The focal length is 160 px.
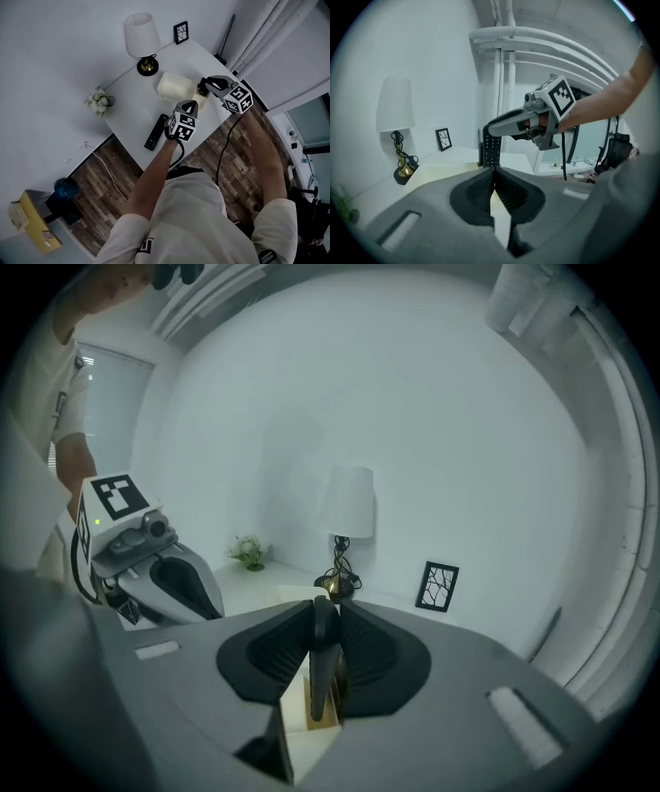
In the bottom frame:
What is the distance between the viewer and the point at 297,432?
1.760 ft

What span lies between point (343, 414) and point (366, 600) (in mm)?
624

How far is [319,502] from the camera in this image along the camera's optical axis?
0.541 metres

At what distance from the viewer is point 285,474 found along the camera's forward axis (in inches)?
22.56

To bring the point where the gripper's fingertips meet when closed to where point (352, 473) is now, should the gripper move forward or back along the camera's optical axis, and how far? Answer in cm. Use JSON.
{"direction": "forward", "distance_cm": 26.4}

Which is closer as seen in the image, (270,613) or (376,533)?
(270,613)

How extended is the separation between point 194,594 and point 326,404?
642 mm

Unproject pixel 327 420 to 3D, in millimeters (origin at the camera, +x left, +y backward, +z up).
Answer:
(5, -495, 369)

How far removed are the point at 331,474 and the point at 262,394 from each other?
58.8 cm

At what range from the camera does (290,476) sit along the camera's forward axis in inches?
22.31

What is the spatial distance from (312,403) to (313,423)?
88 mm

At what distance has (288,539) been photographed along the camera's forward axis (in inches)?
23.67

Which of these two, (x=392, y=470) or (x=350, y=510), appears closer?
(x=350, y=510)

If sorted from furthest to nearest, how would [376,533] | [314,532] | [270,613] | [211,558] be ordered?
[211,558]
[314,532]
[376,533]
[270,613]

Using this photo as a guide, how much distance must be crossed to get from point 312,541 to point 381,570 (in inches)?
10.55

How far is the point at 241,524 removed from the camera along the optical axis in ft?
2.234

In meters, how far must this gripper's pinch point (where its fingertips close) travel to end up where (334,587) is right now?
0.376

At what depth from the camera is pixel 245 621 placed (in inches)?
2.54

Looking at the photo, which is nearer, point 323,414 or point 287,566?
point 323,414

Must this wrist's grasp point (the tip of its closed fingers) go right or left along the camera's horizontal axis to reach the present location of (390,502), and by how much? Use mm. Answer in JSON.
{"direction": "right", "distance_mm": 199}

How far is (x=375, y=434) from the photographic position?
1.480 feet

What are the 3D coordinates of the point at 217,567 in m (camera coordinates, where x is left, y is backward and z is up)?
(0.663, -0.792, -0.248)

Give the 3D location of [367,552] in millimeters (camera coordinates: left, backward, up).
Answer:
(-129, -507, -91)

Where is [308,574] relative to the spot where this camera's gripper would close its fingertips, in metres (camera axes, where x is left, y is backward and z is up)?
(0.070, -0.469, -0.134)

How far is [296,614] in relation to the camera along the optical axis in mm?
87

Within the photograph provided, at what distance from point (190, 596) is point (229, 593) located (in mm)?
310

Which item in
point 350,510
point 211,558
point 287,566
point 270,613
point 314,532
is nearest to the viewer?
point 270,613
